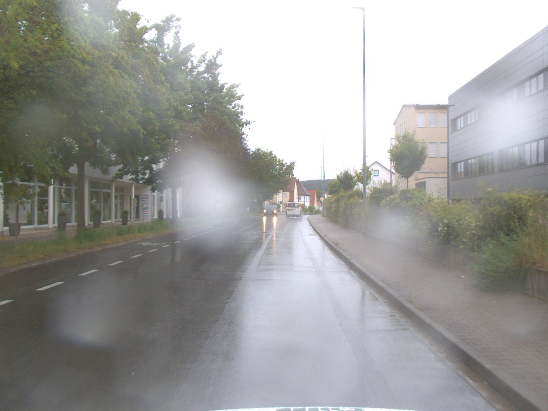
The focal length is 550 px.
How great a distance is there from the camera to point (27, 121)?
12.3m

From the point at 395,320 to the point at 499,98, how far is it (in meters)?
37.7

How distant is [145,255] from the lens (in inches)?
667

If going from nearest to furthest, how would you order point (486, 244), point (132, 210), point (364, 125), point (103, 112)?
point (486, 244), point (103, 112), point (364, 125), point (132, 210)

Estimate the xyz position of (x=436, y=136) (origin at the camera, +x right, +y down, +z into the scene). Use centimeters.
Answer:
(1864, -748, 6272)

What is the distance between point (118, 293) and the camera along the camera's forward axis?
31.5 feet

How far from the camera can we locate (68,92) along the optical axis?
12686mm

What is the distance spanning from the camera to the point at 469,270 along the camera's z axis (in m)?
9.50

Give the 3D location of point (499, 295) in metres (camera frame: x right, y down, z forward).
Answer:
(3.54, 1.34, 8.58)

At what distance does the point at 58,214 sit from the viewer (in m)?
33.1

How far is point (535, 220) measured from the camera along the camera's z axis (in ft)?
29.2

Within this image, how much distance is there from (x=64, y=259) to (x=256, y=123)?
2452cm

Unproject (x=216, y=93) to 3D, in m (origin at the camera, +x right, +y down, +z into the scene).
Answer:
(-3.63, -6.80, 35.38)

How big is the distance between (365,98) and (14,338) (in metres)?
17.2

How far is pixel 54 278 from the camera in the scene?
11.2 metres

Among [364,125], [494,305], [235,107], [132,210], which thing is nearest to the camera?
[494,305]

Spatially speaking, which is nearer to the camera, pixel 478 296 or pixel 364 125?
pixel 478 296

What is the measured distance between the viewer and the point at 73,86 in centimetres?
1234

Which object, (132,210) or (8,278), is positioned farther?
(132,210)

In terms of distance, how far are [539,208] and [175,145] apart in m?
25.1

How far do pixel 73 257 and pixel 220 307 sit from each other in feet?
27.5

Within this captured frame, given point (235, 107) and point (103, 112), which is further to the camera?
point (235, 107)

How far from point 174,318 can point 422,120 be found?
59.3 m
